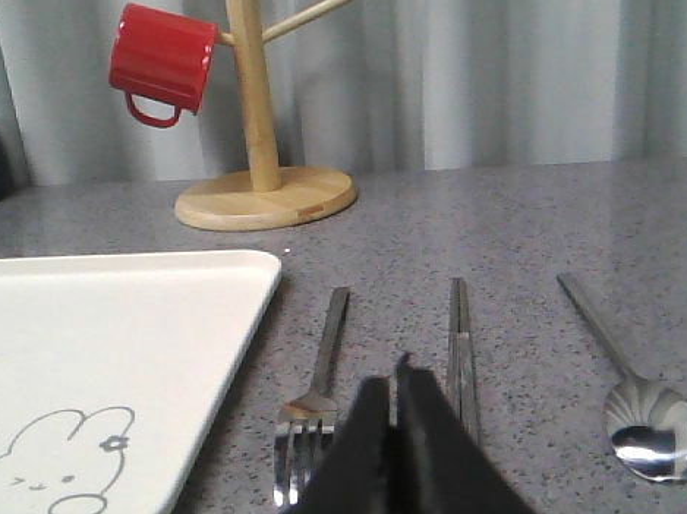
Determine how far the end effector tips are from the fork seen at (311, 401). About 18.0 cm
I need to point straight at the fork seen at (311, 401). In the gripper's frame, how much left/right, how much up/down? 3.4 cm left; 9.6 cm down
